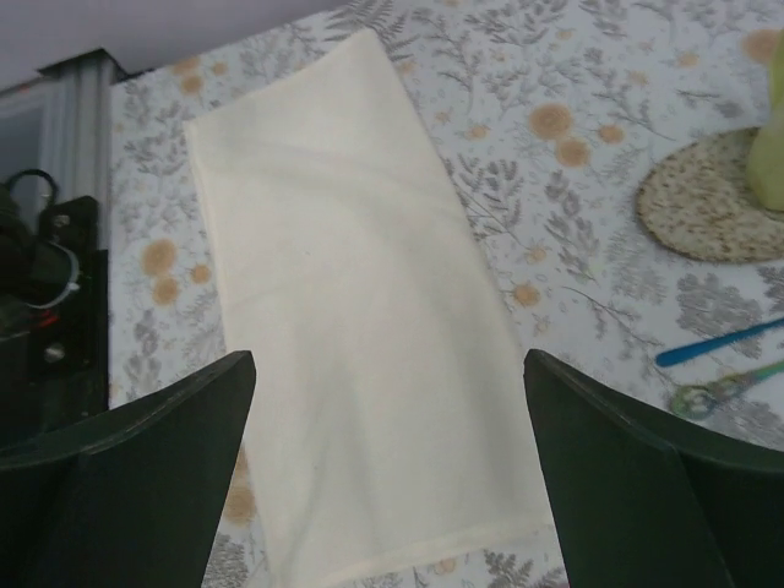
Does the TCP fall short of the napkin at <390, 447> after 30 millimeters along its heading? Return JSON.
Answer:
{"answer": true}
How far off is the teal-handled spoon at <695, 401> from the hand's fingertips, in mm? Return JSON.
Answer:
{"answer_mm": 302}
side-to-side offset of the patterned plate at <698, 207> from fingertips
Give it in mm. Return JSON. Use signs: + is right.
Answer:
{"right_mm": 250}
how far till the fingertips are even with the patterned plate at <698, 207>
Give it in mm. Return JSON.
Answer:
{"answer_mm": 226}
